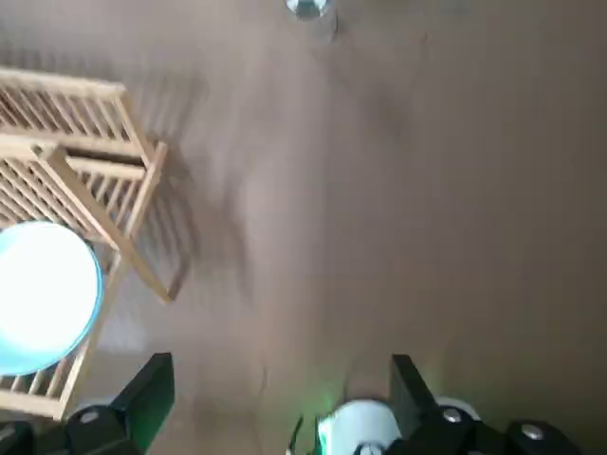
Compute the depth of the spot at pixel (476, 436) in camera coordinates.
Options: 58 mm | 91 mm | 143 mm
91 mm

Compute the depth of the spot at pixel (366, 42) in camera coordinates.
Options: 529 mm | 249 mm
529 mm

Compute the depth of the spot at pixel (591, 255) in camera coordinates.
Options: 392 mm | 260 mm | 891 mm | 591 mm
591 mm

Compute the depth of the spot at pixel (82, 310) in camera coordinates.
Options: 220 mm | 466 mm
466 mm

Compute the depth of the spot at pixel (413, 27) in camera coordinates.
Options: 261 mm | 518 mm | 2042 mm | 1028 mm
518 mm

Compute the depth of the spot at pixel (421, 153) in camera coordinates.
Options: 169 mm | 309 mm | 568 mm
568 mm

